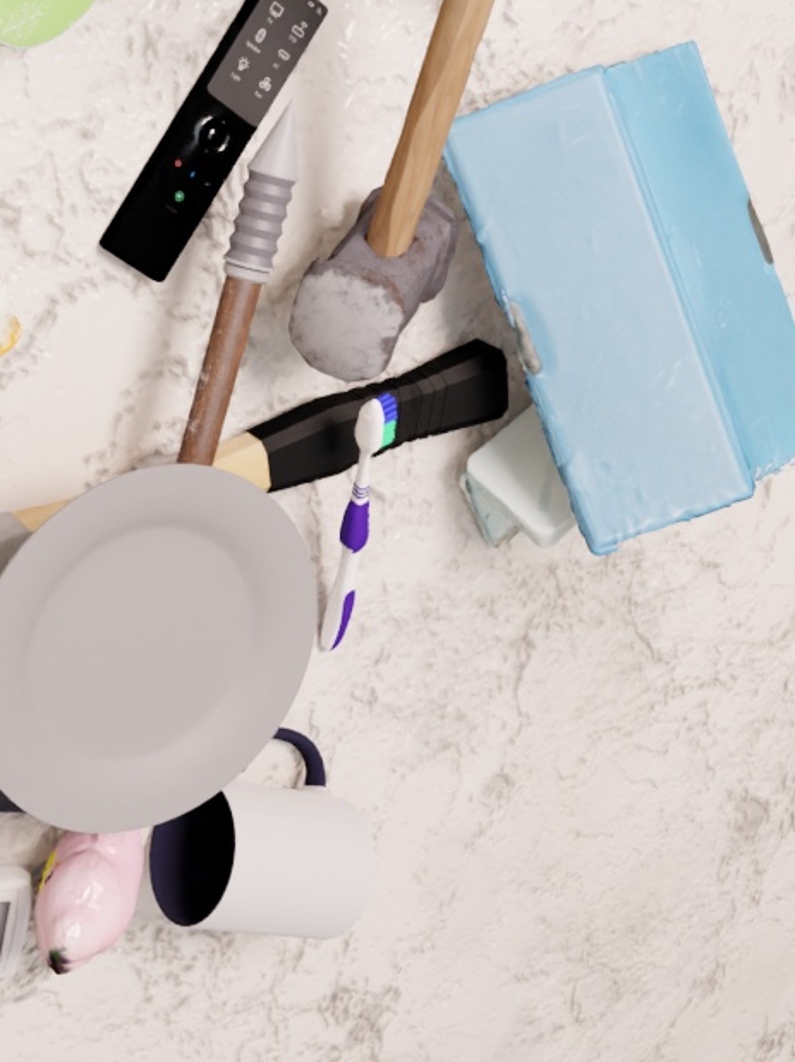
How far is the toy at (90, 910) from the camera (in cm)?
81.1
